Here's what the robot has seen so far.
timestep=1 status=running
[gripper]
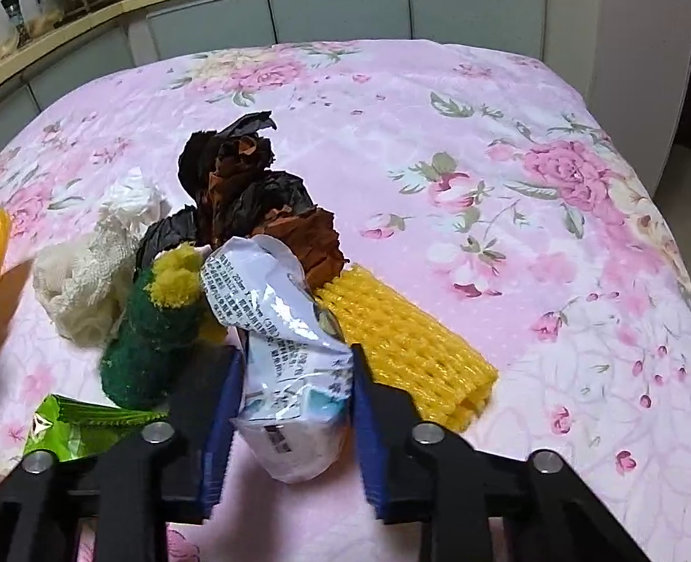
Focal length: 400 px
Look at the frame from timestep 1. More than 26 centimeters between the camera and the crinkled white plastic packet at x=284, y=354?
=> Nope.
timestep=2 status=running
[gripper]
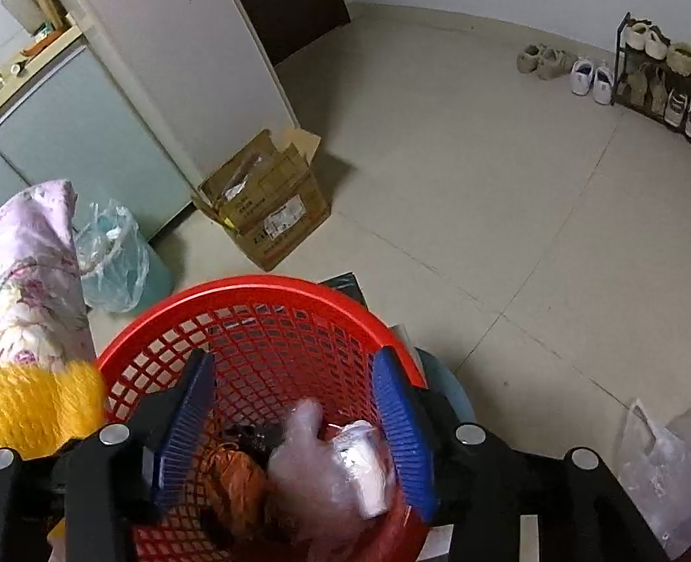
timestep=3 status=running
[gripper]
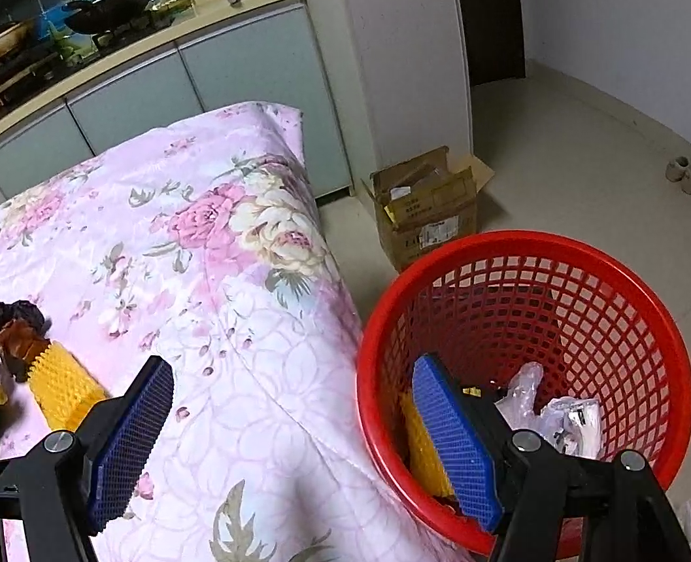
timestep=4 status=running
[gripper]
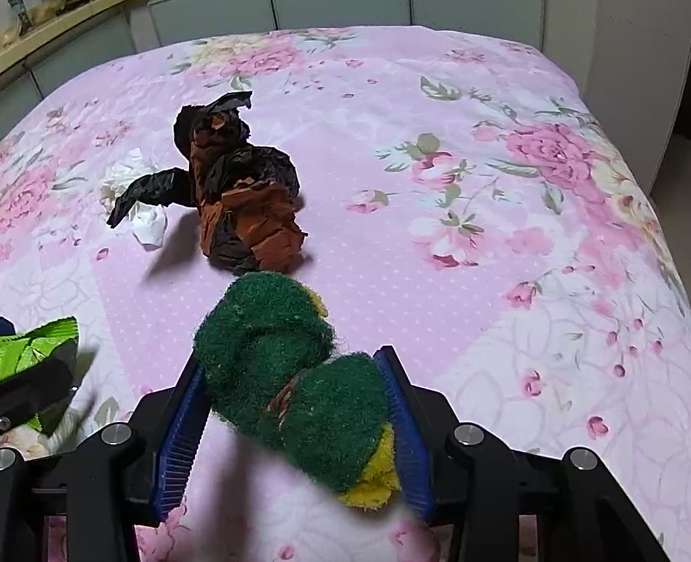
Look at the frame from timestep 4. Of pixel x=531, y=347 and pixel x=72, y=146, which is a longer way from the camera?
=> I'd go with pixel x=72, y=146.
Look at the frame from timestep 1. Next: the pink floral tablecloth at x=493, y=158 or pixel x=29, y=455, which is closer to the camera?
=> Going with pixel x=29, y=455.
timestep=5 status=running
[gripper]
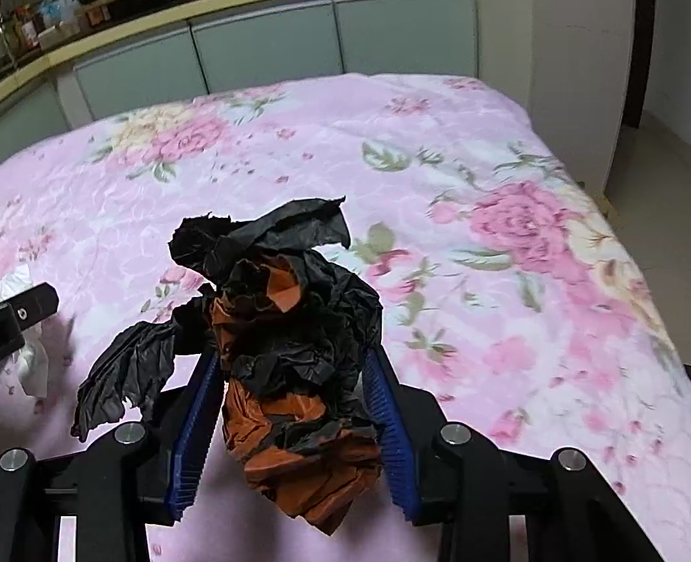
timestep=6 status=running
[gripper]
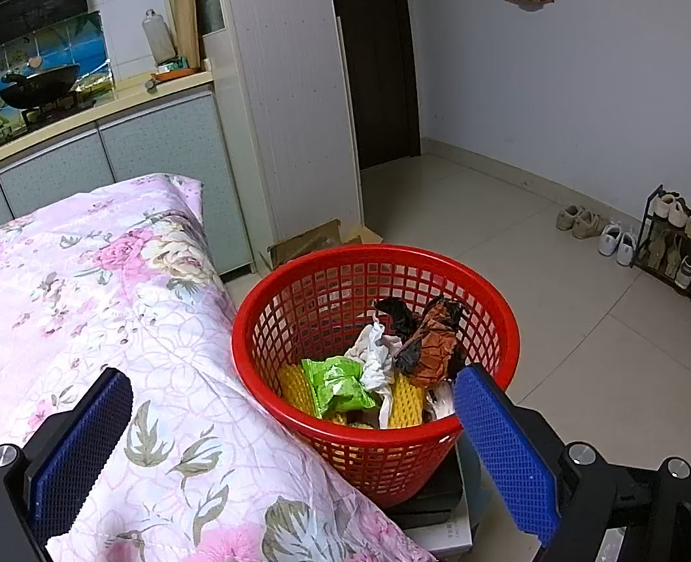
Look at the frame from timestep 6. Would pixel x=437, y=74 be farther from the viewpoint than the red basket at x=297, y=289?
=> Yep.
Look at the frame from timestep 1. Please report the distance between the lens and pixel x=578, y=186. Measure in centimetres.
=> 20.8 centimeters or so.
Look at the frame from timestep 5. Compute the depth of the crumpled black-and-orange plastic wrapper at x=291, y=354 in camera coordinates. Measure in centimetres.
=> About 9.8 centimeters.
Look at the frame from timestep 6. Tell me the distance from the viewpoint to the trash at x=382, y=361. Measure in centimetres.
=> That's 32.0 centimeters.
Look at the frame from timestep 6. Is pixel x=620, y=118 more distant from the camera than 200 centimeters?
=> Nope.
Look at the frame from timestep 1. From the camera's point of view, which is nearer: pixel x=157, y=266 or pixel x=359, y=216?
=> The nearer one is pixel x=157, y=266.
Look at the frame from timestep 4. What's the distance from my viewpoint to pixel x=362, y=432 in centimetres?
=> About 9.6 centimeters from the camera.
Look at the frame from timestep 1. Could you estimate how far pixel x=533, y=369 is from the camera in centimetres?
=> That's 14.0 centimeters.
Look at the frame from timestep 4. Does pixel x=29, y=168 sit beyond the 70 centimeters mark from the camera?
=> Nope.
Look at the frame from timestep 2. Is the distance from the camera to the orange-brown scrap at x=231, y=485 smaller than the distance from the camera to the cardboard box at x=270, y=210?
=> Yep.
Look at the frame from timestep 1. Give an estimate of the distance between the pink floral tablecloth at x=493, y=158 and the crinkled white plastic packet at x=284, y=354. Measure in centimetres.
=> Estimated: 19.0 centimeters.
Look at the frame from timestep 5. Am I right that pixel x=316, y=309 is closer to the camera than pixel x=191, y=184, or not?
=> Yep.
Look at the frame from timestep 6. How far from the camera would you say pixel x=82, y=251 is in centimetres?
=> Close to 37.7 centimeters.
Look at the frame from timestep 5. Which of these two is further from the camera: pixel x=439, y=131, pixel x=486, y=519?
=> Pixel x=439, y=131 is further away.
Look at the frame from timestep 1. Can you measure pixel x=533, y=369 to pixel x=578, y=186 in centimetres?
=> About 13.0 centimeters.
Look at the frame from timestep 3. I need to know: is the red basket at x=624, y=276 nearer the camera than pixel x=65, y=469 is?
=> Nope.
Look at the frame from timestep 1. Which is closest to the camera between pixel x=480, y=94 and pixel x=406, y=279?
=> It's pixel x=406, y=279.
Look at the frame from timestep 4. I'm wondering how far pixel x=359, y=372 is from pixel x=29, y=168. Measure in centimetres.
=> The distance is about 36.6 centimeters.
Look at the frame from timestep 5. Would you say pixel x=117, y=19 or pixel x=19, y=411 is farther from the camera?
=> Farther: pixel x=117, y=19
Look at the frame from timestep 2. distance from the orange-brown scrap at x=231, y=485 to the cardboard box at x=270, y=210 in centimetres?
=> It's about 81.3 centimeters.
